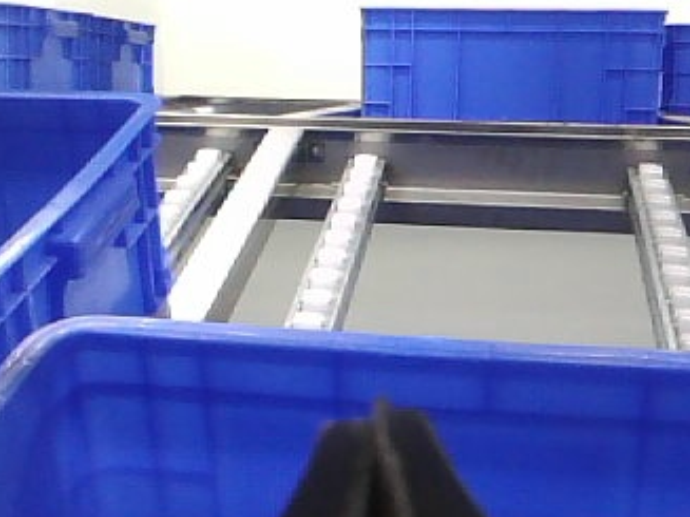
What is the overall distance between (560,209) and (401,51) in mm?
490

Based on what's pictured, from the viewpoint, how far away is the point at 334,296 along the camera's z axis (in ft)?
2.85

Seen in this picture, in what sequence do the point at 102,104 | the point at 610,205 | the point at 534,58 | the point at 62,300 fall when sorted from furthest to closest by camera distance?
the point at 534,58 > the point at 610,205 > the point at 102,104 > the point at 62,300

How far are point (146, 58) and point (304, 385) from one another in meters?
1.70

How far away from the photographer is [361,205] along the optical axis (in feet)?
3.41

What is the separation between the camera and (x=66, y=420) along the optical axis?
505mm

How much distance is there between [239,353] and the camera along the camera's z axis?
48.7 cm

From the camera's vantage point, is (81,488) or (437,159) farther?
(437,159)

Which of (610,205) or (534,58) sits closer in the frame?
(610,205)

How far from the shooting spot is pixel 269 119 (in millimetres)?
1181

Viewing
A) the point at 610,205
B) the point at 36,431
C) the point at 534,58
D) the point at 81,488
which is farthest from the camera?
the point at 534,58

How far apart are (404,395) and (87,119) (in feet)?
1.42

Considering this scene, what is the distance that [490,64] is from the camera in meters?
1.50

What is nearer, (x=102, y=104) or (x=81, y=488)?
(x=81, y=488)

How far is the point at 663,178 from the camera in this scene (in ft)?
3.60

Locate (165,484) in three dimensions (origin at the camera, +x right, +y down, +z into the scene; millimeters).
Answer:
(-90, 113, 530)

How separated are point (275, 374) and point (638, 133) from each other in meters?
0.75

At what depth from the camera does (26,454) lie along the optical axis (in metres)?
0.47

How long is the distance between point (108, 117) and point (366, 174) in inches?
14.43

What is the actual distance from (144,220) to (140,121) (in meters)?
0.07

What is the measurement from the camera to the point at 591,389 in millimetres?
467

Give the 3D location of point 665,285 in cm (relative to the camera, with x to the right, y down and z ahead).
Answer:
(27.0, 2.3, 87.6)

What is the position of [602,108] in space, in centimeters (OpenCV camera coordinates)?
(37.0, -21.5, 148.3)
